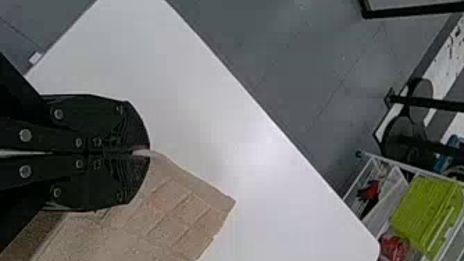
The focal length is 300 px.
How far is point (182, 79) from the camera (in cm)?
26.2
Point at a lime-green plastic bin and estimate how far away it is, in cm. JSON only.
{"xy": [428, 211], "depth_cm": 139.1}
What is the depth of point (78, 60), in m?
0.215
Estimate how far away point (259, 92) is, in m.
1.318
